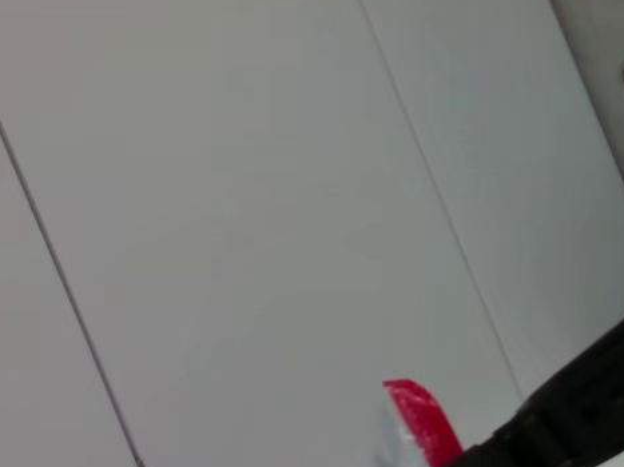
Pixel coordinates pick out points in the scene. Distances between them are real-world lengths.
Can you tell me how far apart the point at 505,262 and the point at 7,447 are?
0.381 m

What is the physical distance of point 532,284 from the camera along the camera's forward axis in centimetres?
63.0

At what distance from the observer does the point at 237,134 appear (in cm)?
52.1

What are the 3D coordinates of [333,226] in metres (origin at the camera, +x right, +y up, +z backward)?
(0.014, 0.005, -0.547)

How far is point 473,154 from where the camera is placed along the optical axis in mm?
627

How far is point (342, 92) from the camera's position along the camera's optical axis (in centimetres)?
57.1

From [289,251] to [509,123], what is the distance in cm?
23.2

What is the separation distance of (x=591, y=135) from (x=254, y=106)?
12.39 inches

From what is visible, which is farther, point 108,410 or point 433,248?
point 433,248

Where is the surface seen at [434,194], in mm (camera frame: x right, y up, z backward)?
(90, 29, -600)

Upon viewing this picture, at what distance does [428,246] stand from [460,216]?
40 millimetres

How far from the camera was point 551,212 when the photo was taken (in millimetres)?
655

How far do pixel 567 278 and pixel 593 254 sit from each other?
0.128 feet

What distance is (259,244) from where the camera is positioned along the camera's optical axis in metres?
0.513

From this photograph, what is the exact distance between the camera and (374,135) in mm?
580

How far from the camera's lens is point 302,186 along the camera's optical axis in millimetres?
541

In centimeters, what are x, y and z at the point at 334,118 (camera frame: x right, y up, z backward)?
(1.6, 7.9, -56.4)

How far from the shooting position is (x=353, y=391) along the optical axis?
530 mm

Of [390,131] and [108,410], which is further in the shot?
[390,131]

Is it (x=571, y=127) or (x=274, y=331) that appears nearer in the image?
(x=274, y=331)

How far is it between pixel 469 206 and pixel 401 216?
0.066 metres
